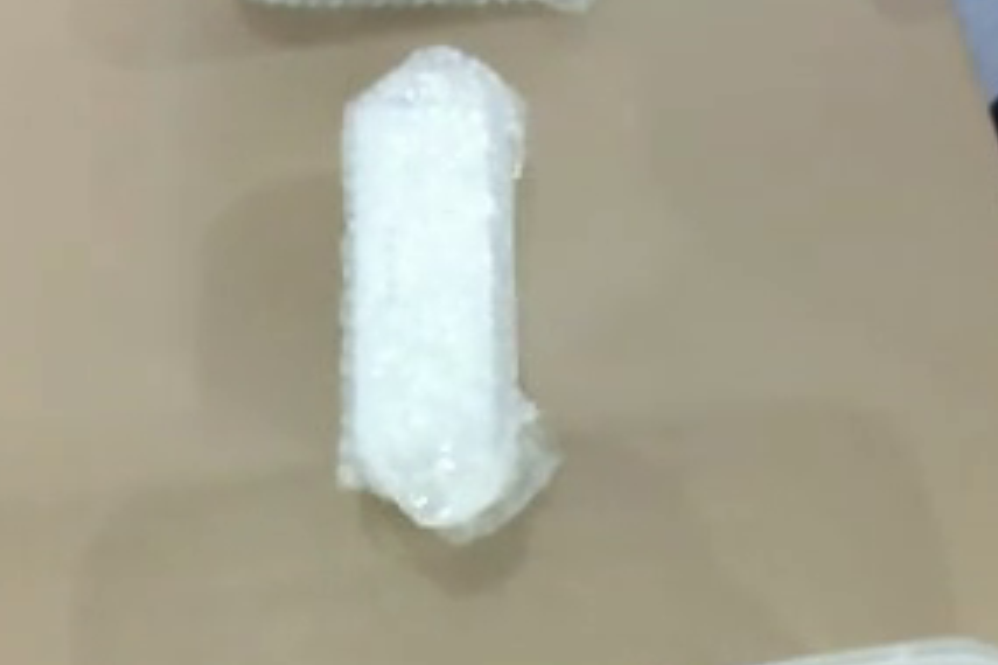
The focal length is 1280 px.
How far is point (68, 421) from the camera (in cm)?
49.1
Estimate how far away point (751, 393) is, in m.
0.507
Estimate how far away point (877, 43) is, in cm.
56.1
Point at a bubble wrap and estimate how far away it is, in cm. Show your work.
Position in the image: (439, 421)
Edges: (344, 295), (516, 295)
Span in the image = 516 - 344 = 172 px
Physical span ≈ 5.8 cm
Distance = focal length · physical span / span in the image = 1280 · 5.8 / 172 = 43.2 cm
